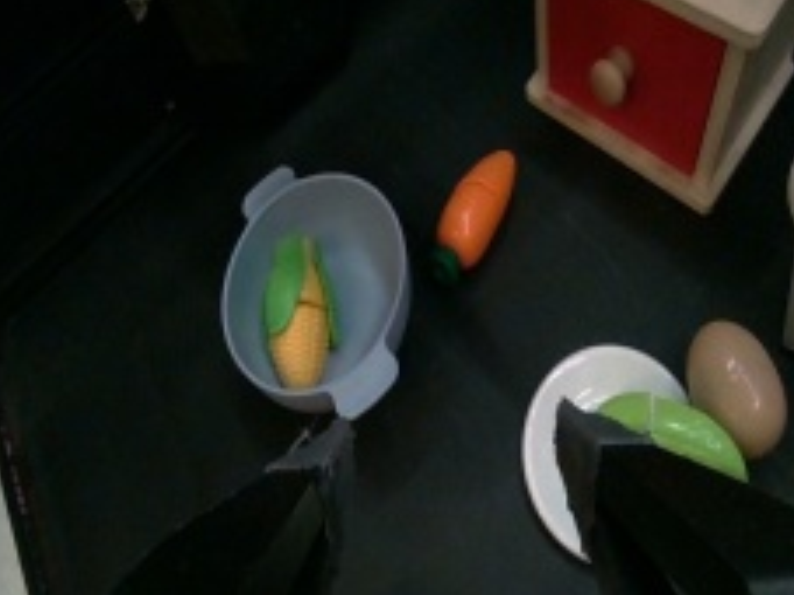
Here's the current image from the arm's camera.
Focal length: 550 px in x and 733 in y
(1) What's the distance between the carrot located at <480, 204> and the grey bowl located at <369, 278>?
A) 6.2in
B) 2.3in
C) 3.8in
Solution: C
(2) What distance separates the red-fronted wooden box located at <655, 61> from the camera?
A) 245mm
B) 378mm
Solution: B
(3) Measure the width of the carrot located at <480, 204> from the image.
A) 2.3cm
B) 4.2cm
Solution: B
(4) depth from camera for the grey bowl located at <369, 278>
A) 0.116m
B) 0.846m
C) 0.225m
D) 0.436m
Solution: D
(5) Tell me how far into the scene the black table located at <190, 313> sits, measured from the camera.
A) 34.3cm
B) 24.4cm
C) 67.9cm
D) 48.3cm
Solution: D
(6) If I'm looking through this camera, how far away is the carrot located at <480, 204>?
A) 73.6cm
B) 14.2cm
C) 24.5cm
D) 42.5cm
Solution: D
